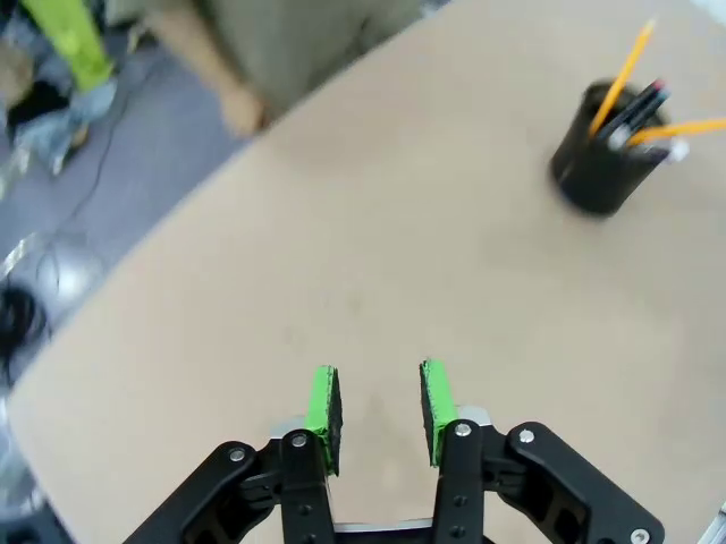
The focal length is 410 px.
[INFO] the spot at pixel [393, 54] depth (from camera): 0.40 m
[INFO] depth at the dark pen at [639, 104]: 0.23 m
[INFO] the pen holder at [599, 160] z distance from camera: 0.26 m
